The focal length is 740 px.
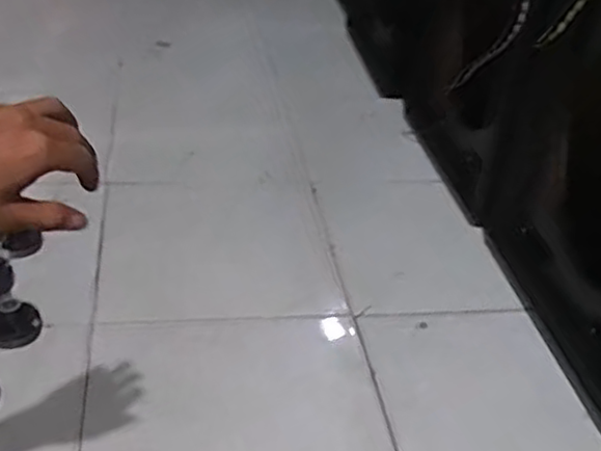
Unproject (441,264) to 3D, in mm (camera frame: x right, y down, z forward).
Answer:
(254, 70, 1344)

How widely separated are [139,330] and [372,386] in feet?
1.134

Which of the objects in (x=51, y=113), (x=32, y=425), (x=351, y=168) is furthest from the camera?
(x=351, y=168)

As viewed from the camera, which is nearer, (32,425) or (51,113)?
(51,113)

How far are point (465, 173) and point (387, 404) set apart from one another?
55.7 cm

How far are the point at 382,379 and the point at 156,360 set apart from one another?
12.70 inches

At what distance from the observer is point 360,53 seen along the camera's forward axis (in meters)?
1.863

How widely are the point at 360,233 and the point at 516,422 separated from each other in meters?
0.459

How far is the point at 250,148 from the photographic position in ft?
5.022

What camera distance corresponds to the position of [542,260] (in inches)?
50.67

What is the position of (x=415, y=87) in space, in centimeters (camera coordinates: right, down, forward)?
(27.2, -32.5, 175.3)

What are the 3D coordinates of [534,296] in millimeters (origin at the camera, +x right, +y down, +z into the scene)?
(394, 120, 1262)

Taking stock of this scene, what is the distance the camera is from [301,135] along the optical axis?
1.580m

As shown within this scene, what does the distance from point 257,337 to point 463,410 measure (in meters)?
0.315

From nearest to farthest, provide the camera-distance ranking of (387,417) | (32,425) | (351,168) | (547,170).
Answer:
(32,425)
(387,417)
(547,170)
(351,168)

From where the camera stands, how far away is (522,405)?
104.9cm

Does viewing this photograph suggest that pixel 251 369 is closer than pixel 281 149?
Yes

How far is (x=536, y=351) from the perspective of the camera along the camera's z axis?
1133 millimetres

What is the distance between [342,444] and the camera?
38.31 inches

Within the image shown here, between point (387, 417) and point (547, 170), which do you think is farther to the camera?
point (547, 170)

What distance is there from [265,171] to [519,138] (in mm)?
490

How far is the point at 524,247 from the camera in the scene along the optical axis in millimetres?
1322

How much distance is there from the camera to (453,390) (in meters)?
1.070
